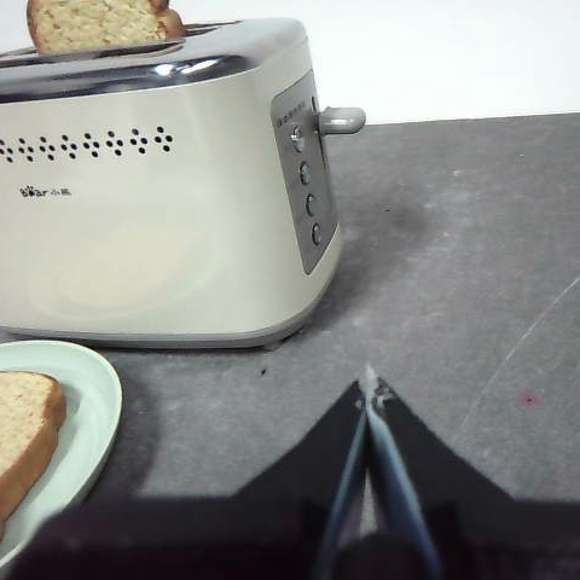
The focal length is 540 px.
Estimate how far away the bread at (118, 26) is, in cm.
37.0
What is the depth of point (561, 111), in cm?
71.6
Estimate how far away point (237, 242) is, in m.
0.308
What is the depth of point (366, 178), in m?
0.609
